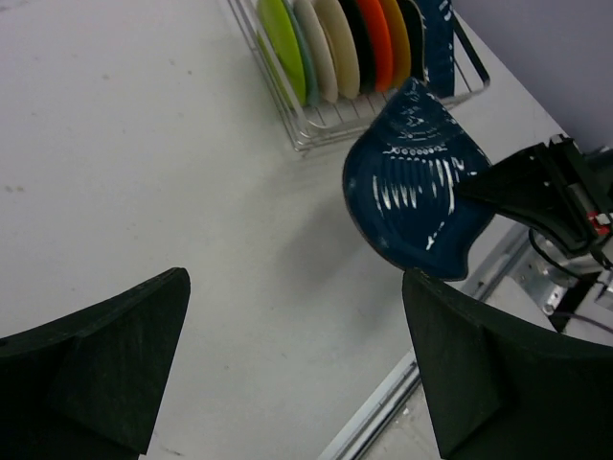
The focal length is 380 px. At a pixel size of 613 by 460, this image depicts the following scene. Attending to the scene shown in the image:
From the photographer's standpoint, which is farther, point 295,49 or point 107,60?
point 107,60

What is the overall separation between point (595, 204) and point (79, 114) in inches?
22.13

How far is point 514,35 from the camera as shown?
715 millimetres

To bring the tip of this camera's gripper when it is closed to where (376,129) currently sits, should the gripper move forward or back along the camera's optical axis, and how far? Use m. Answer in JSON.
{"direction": "forward", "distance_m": 0.216}

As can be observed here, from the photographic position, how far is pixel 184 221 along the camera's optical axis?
463 mm

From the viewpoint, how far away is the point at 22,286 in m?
0.394

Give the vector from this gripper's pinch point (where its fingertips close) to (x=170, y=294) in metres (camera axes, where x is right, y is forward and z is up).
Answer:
(-0.043, -0.019, -0.004)

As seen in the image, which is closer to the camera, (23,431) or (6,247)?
(23,431)

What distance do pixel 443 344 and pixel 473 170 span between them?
313mm

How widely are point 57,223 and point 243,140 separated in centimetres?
24.8

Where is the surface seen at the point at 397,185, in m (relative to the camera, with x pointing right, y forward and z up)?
(0.083, 0.353, 0.047)

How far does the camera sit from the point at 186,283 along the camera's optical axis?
14.8 cm

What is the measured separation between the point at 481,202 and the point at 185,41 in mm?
463

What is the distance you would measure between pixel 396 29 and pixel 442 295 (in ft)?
1.527

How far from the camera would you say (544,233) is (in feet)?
1.143

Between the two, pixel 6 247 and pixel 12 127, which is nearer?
pixel 6 247

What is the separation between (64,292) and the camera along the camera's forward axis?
403 mm

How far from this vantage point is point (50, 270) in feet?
1.331

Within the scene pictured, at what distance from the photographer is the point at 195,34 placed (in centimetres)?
54.7

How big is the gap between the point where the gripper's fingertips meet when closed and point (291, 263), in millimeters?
339

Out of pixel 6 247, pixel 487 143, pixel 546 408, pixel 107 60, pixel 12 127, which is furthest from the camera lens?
pixel 487 143

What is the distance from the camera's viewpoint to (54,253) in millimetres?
412

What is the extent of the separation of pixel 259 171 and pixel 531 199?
327 mm

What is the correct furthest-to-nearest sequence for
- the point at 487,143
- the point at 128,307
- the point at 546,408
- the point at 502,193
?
the point at 487,143, the point at 502,193, the point at 128,307, the point at 546,408

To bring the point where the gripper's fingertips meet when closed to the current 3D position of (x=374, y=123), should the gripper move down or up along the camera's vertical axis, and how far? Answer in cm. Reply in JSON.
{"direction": "up", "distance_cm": 12.7}

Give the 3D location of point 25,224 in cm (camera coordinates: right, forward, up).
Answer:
(-31.6, 41.2, 1.2)

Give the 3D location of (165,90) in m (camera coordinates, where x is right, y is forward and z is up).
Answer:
(-0.197, 0.508, 0.197)
